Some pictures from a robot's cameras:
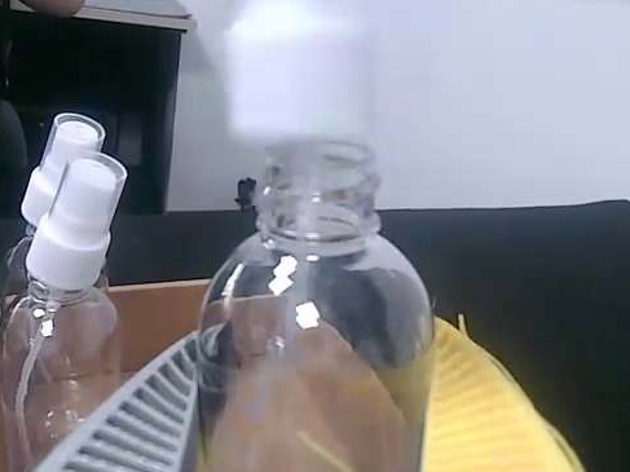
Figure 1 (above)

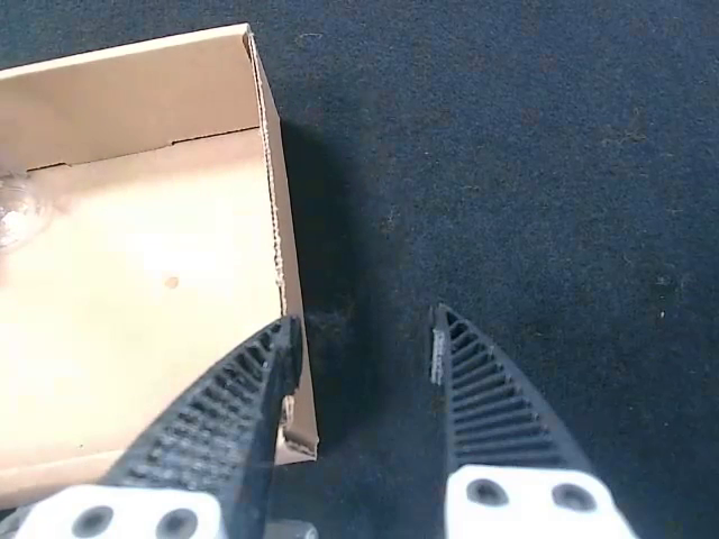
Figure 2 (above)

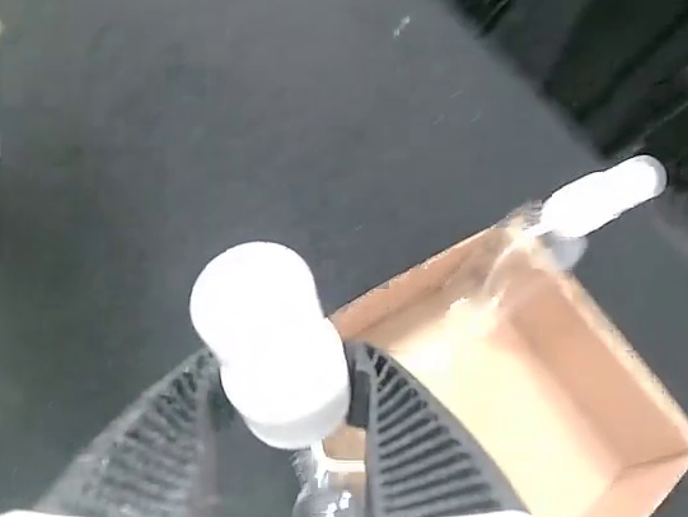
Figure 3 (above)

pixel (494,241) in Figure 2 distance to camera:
7.9 inches
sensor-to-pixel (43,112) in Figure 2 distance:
8.2 inches
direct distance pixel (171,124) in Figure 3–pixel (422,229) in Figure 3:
7.0 inches
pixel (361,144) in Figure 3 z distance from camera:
15.9 inches
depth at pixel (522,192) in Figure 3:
16.6 inches
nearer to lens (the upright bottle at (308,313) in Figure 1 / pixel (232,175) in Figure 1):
The upright bottle at (308,313) in Figure 1
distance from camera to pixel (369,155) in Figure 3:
15.8 inches
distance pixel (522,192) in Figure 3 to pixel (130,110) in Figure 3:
10.8 inches
